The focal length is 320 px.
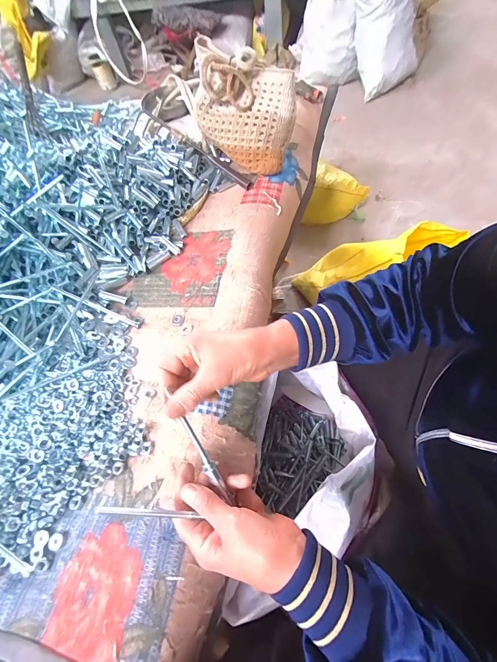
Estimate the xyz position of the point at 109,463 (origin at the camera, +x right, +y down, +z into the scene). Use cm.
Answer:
(-16.0, 15.2, 36.3)

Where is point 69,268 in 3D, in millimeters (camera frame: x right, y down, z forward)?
(-290, -101, 510)

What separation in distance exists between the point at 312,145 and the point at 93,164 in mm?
462

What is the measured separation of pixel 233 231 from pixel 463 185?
1246 millimetres

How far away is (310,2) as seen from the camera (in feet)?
5.567

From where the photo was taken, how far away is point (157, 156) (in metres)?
0.573

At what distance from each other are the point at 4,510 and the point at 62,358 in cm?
18.7

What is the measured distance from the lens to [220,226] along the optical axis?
1.825 feet

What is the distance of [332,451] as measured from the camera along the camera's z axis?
72.4cm

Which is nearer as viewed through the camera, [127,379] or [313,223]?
[127,379]

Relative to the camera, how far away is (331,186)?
1194 millimetres

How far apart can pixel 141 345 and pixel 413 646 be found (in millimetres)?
408

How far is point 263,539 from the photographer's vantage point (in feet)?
0.836

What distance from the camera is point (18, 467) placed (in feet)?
1.155

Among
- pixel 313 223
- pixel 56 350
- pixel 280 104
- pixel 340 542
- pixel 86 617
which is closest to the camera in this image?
pixel 86 617

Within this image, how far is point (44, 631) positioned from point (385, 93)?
2498mm

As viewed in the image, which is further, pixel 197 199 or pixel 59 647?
pixel 197 199

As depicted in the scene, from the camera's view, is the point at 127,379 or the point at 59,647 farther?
the point at 127,379

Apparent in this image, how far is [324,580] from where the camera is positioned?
246 mm

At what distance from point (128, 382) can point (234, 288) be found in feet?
0.656

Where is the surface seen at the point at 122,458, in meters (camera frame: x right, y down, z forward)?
(-0.145, 0.148, 0.364)

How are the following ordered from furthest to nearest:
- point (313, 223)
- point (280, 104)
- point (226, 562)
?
point (313, 223) → point (280, 104) → point (226, 562)

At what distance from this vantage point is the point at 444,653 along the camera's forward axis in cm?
23.1
